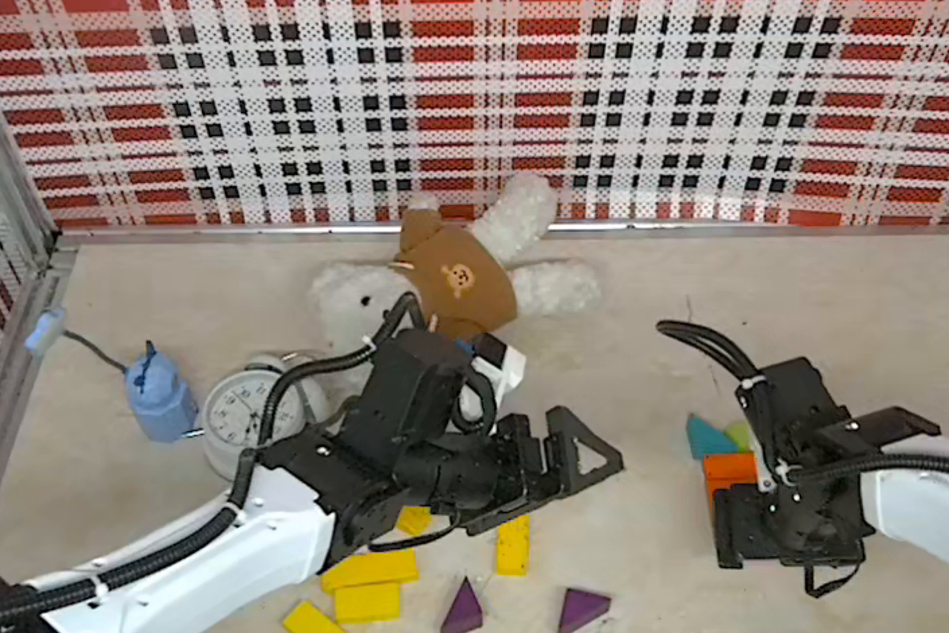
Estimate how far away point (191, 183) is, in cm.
123.8
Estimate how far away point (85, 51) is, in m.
1.074
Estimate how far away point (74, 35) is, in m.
1.060
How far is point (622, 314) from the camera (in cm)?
115.6
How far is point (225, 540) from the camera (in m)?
0.542
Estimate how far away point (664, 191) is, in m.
1.264
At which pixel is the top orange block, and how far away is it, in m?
(716, 466), 1.014 m
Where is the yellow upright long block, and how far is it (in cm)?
(514, 539), 95.8 cm
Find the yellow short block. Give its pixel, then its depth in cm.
(356, 604), 91.5 cm
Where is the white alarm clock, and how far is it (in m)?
(233, 410), 1.027 m
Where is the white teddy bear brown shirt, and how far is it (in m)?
(479, 279), 1.082 m
